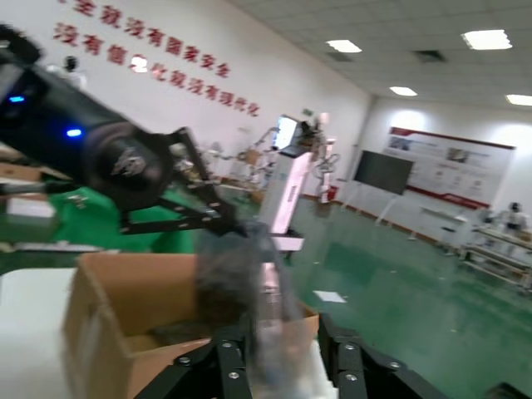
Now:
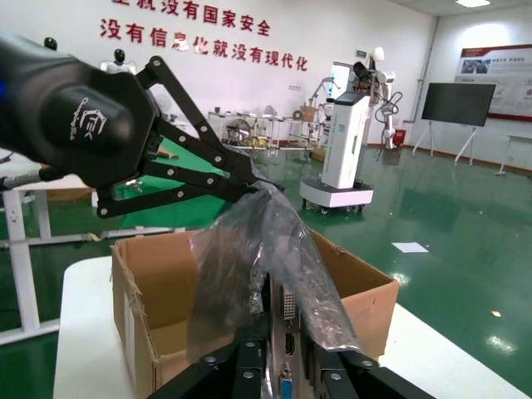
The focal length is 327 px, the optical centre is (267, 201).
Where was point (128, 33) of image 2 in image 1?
[84, 43]
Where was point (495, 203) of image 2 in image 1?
[405, 264]
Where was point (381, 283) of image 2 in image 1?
[308, 317]
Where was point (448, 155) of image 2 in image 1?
[371, 215]
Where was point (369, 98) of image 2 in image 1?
[310, 154]
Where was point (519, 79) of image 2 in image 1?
[431, 161]
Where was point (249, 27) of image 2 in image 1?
[209, 65]
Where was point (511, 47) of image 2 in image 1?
[428, 134]
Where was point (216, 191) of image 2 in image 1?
[206, 227]
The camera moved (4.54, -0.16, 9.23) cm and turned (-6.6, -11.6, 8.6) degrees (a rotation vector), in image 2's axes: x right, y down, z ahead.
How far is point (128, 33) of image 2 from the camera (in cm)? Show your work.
In image 1: (84, 43)
Lens distortion: small
Without the rotation = (84, 43) rotated by (6.6, 11.6, -8.6) degrees = (133, 36)
Disparity in x = 133 − 128 = 5 px, too small to triangulate
Depth ≈ 543.2 cm
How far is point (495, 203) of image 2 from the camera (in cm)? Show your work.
In image 1: (405, 264)
Lens distortion: small
Without the rotation = (405, 264) rotated by (6.6, 11.6, -8.6) degrees = (495, 202)
Disparity in y = 202 − 203 = -1 px, too small to triangulate
Depth ≈ 421.2 cm
